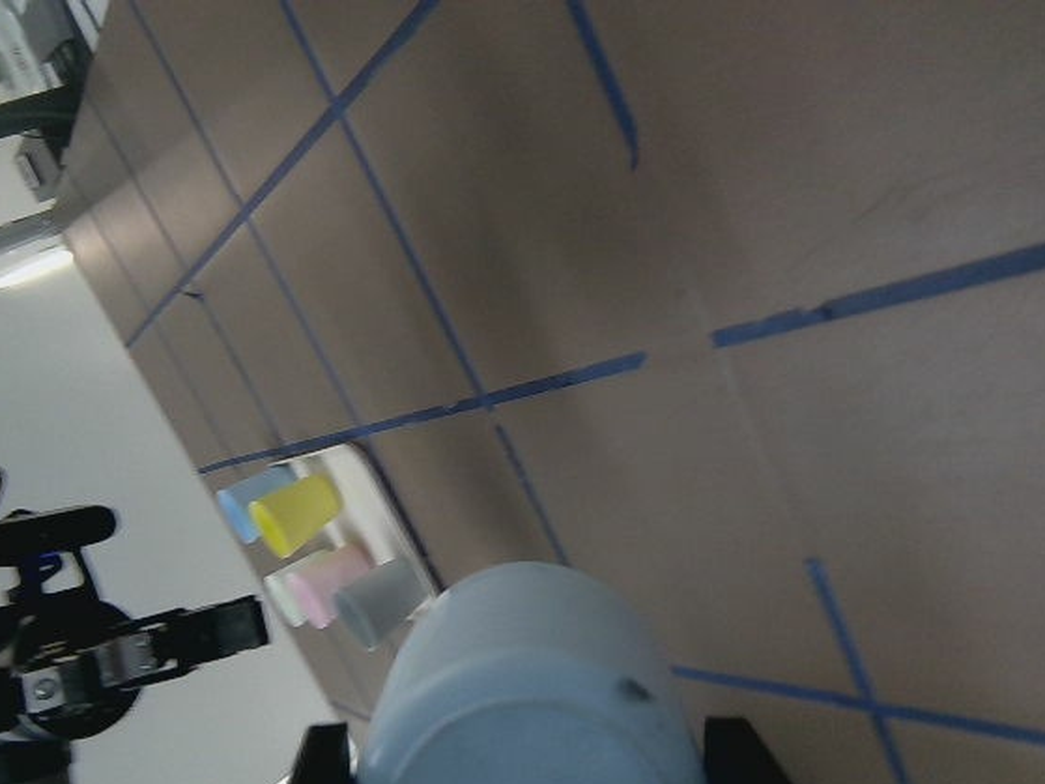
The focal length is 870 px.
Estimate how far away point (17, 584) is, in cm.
45.0
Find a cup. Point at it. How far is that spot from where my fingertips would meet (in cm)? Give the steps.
Where the fingertips would meet: at (525, 762), depth ≈ 16.0 cm
Cup: at (376, 603), depth ≈ 90.0 cm
Forward = object depth − fingertip depth = 90.0 − 16.0 = 74.0 cm
Right of the fingertips ≈ -10.0 cm
Down from the fingertips ≈ 10.2 cm
Total distance = √(forward² + right² + down²) = √(74.0² + (-10.0)² + 10.2²) = 75.4 cm
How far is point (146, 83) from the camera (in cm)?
85.7
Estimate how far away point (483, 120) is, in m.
0.52
